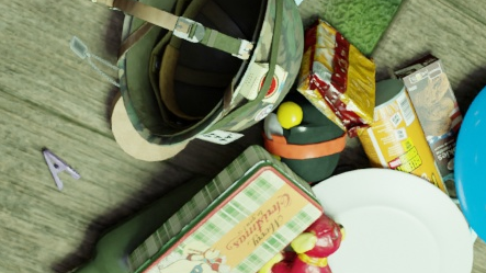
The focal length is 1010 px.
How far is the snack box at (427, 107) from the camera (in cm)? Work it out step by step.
Edges: (400, 68), (449, 176)
Real size ≈ 14.4 cm
Size in pixels = √((449 - 400)² + (176 - 68)²) = 119 px
Depth = focal length × real size / size in pixels = 1010 × 14.4 / 119 = 122.2 cm
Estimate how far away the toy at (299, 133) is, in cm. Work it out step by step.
Edges: (267, 115), (335, 171)
Real size ≈ 10.0 cm
Size in pixels = √((335 - 267)² + (171 - 115)²) = 88 px
Depth = focal length × real size / size in pixels = 1010 × 10.0 / 88 = 114.8 cm
